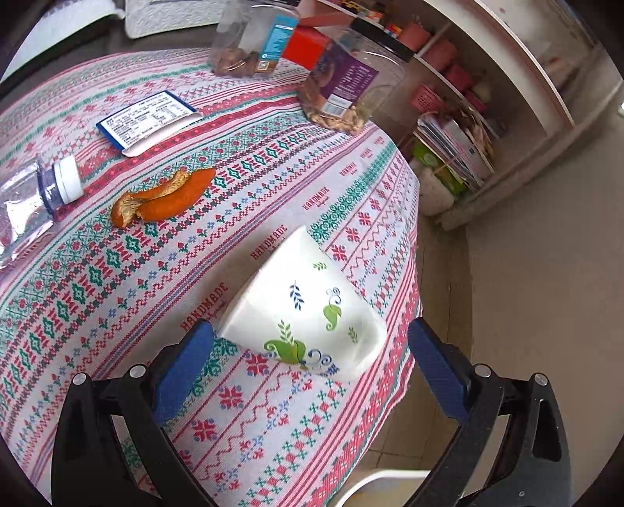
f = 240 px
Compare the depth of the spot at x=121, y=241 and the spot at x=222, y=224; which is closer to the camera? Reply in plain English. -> That would be the spot at x=121, y=241.
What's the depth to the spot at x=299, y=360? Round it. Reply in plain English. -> Around 12 cm.
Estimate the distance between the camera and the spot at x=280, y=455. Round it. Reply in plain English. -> Roughly 12 cm from the viewpoint.
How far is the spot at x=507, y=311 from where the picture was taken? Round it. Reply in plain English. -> 50 cm.
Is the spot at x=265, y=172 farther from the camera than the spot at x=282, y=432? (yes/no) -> Yes
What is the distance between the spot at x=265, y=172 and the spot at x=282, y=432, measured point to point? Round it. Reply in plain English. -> I'd say 22 cm.
